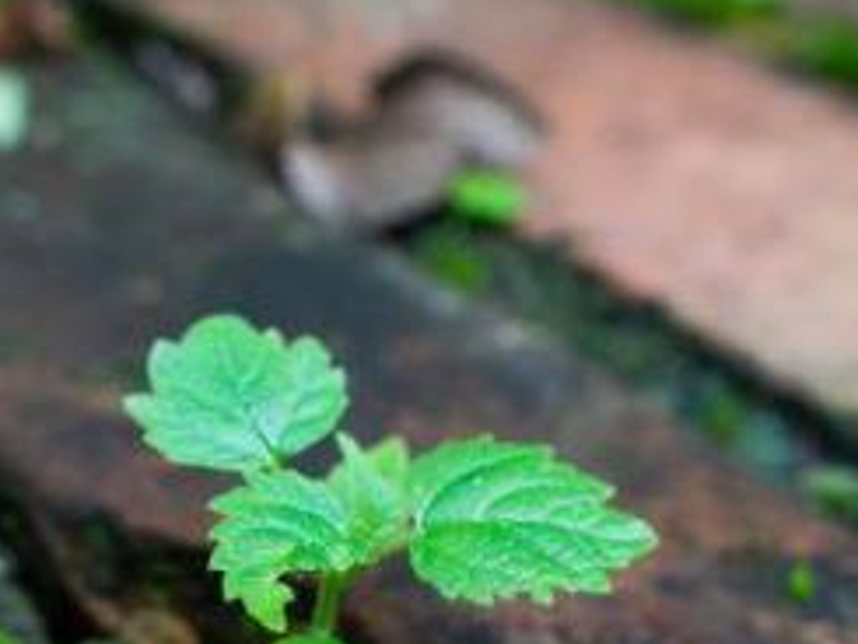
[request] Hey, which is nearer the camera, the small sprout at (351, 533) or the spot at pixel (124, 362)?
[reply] small sprout at (351, 533)
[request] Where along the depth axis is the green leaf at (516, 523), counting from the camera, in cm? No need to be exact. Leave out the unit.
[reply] 26
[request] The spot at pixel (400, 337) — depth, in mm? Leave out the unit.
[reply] 337
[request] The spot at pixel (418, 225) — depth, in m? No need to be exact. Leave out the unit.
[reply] 0.37
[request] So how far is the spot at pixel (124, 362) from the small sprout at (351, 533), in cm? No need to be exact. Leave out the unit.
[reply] 7
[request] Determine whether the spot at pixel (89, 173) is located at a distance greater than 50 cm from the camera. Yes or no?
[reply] No.
